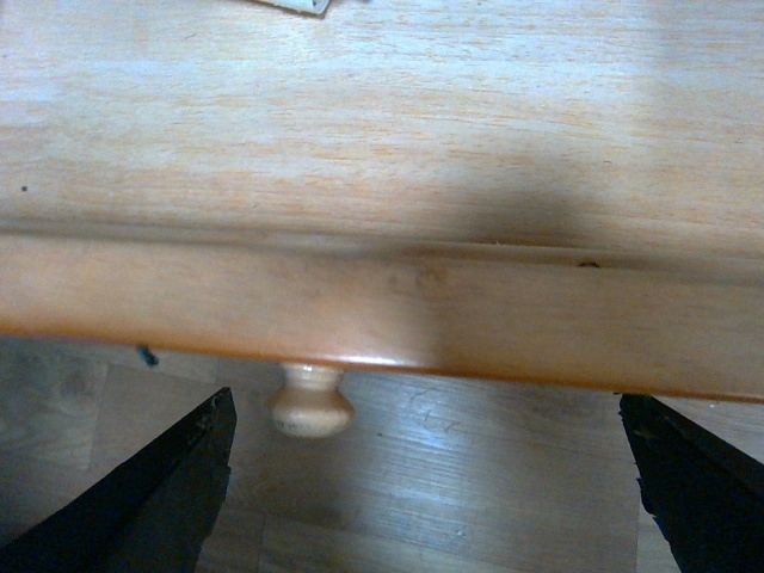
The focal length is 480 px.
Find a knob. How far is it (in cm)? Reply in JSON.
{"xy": [312, 399], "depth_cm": 11.3}
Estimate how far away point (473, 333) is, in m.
0.065
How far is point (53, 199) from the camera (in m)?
0.177
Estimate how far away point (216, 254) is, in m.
0.065
